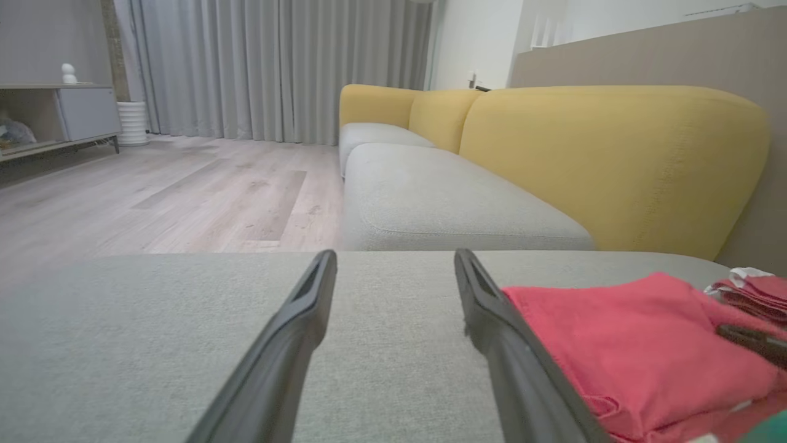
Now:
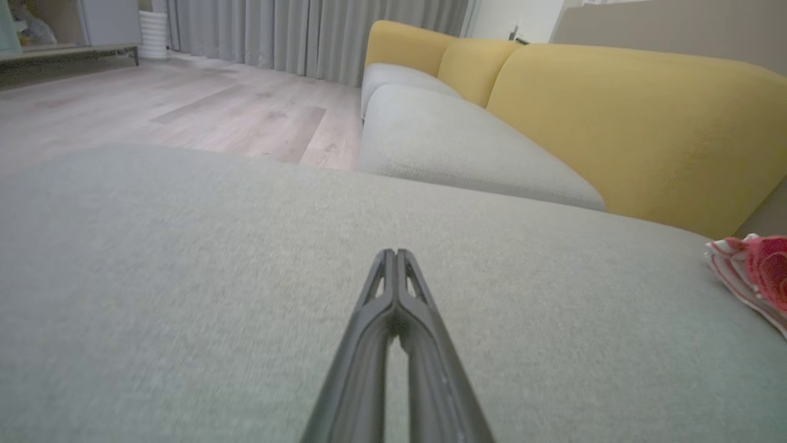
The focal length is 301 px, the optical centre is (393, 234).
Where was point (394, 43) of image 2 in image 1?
[364, 103]
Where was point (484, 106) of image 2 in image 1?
[457, 152]
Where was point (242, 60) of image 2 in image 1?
[221, 135]
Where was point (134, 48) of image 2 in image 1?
[114, 137]
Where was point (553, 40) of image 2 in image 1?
[511, 84]
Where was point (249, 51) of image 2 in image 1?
[227, 126]
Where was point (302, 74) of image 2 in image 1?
[281, 140]
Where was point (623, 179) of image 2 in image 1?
[603, 209]
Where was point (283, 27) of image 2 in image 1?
[258, 101]
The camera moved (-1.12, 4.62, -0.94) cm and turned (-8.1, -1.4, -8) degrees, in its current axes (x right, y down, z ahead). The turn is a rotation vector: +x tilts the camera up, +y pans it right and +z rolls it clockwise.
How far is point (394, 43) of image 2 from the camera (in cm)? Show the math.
Match in image 1: (364, 103)
Lens distortion: small
Without the rotation = (364, 103) rotated by (8.1, 1.4, 8) degrees = (392, 46)
Shift in y = 46 − 43 = 3 px, too small to triangulate
Depth by eye ≈ 245.9 cm
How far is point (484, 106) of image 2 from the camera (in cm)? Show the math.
Match in image 1: (457, 152)
Lens distortion: small
Without the rotation = (457, 152) rotated by (8.1, 1.4, 8) degrees = (483, 115)
Shift in y = 115 − 106 = 9 px, too small to triangulate
Depth by eye ≈ 159.3 cm
